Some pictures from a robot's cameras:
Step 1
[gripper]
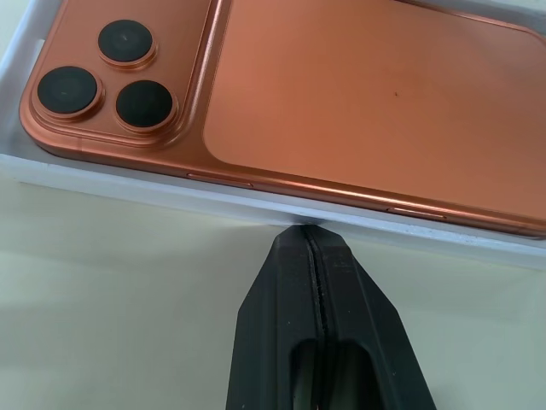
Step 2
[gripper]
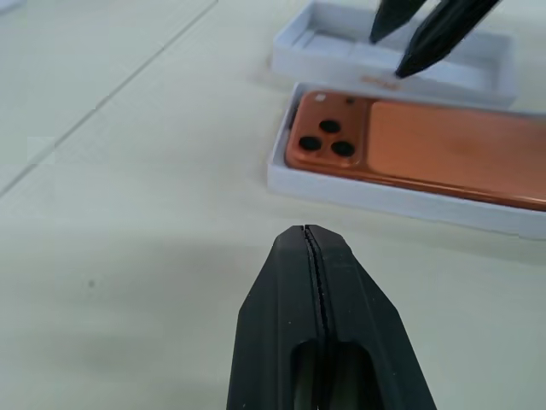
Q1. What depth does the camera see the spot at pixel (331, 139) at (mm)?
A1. The camera is 195 mm from the spot at pixel (331, 139).

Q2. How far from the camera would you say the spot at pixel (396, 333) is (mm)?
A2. Around 60 mm.

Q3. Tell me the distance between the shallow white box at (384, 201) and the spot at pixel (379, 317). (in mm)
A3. approx 133 mm

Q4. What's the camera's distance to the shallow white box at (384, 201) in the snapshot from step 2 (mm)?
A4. Approximately 186 mm.

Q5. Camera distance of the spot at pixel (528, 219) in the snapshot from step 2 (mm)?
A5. I'd estimate 172 mm.

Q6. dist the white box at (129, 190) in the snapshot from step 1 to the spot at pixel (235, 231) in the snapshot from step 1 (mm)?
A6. They're about 32 mm apart.

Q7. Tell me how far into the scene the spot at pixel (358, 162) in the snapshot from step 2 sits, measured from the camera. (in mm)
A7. The camera is 183 mm from the spot at pixel (358, 162) in the snapshot from step 2.

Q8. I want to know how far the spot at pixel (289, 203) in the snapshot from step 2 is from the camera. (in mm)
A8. It's about 198 mm away.

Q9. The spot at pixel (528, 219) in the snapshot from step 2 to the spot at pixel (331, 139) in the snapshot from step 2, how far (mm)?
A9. About 111 mm, straight-line.

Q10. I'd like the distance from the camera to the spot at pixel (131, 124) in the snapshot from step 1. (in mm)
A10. The spot at pixel (131, 124) in the snapshot from step 1 sits about 84 mm away.

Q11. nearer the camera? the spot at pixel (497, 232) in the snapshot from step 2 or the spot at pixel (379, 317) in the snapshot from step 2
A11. Going with the spot at pixel (379, 317) in the snapshot from step 2.

